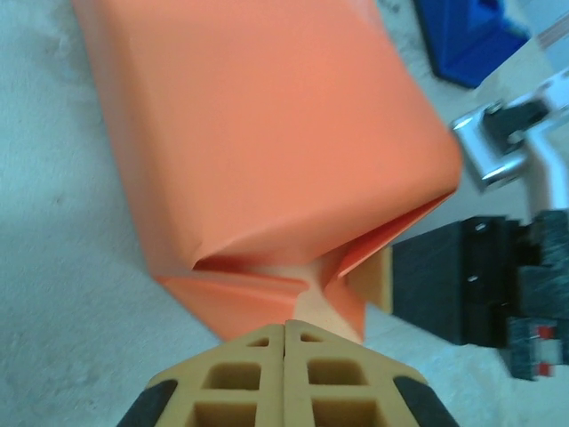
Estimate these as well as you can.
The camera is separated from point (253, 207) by 11.7 cm.
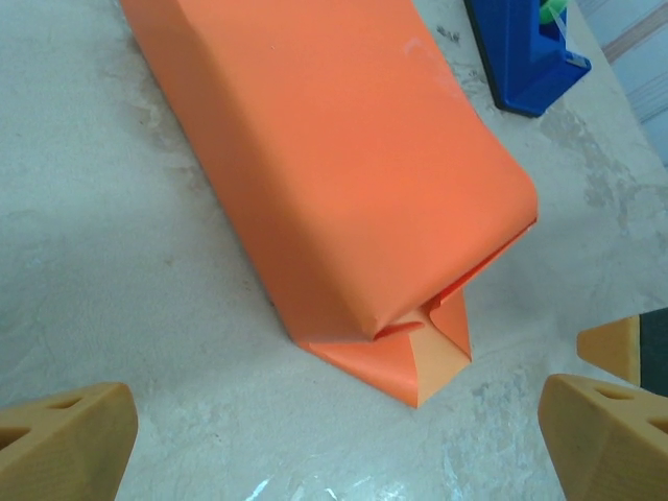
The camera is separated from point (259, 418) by 20.3 cm.
